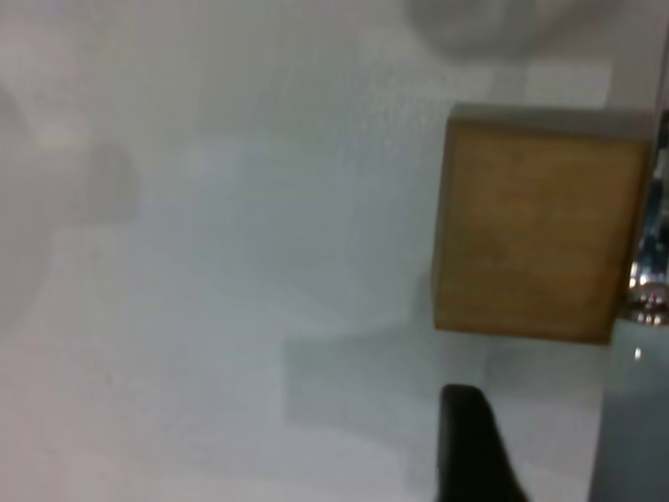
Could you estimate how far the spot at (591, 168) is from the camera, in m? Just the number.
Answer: 0.104
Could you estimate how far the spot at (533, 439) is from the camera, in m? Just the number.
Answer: 0.143
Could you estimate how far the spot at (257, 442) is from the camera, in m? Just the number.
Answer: 0.151
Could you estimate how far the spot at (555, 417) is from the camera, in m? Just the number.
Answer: 0.141
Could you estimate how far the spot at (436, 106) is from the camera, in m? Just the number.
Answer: 0.127
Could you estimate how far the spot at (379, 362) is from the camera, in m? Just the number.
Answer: 0.142
